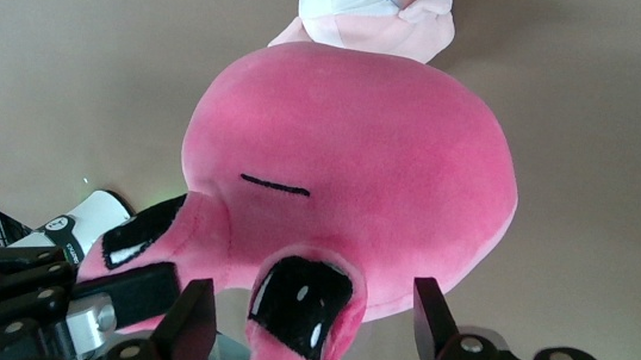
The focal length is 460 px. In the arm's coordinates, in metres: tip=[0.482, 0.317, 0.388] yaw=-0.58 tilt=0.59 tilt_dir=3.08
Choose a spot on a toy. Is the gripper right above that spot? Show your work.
Toy: pixel (353, 161)
Going straight down, the gripper lands at: (371, 227)
Offset right in the picture ≈ -0.020 m
Offset up in the picture ≈ 0.019 m
Picture right, in the arm's axes = (cos(yaw), sin(yaw)) = (cos(-0.58), sin(-0.58)) = (0.836, -0.548)
Picture up, in the arm's axes = (-sin(yaw), cos(yaw)) = (0.548, 0.836)
Move = offset right * picture right + offset up * picture up = -0.020 * (0.836, -0.548) + 0.019 * (0.548, 0.836) = (-0.006, 0.027) m
New position = tip + move = (0.482, 0.317) + (-0.006, 0.027) = (0.476, 0.344) m
Distance to move = sqrt((-0.006)^2 + 0.027^2) = 0.028 m
Lined up (within 0.02 m)? 0.028 >= 0.02, so no
